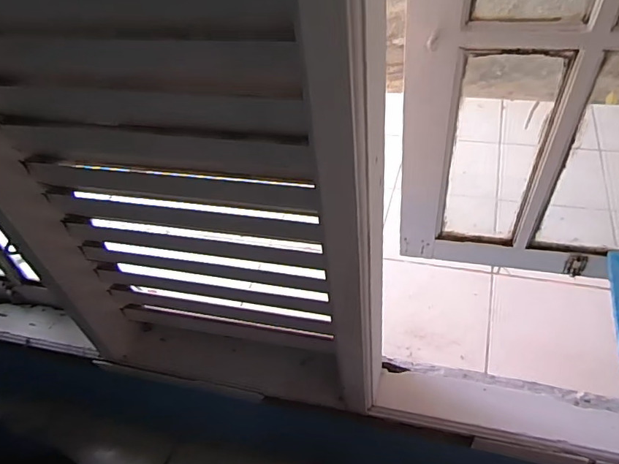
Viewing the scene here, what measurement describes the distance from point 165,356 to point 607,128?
1607 millimetres

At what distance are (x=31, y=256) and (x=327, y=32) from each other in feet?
1.846

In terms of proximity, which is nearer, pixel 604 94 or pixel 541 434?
pixel 541 434

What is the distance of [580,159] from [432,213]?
1.118 m

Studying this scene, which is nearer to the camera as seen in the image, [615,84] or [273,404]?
[273,404]

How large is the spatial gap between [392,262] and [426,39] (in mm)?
838

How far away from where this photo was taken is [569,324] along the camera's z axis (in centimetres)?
109.0

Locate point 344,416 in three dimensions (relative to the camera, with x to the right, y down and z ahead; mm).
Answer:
(80, 421, 1030)

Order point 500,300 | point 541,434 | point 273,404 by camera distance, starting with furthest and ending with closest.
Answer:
point 500,300 > point 273,404 > point 541,434

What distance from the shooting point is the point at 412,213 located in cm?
85.8

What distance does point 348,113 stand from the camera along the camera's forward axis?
387mm

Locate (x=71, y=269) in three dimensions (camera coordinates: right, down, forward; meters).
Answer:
(-0.369, 0.062, 0.746)

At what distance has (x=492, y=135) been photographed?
699 millimetres

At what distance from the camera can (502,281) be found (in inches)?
49.68

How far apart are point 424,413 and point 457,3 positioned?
0.567 meters

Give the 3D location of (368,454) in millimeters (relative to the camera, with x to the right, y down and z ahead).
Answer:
(131, 491, 989)

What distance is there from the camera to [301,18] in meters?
0.347

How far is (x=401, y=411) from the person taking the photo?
0.728m

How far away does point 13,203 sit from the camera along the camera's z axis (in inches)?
25.10

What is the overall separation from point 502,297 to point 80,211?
1.005 m

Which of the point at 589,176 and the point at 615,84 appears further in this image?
the point at 615,84

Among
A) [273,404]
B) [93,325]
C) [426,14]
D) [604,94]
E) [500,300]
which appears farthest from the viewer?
[604,94]

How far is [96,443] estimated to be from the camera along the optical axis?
101.4cm
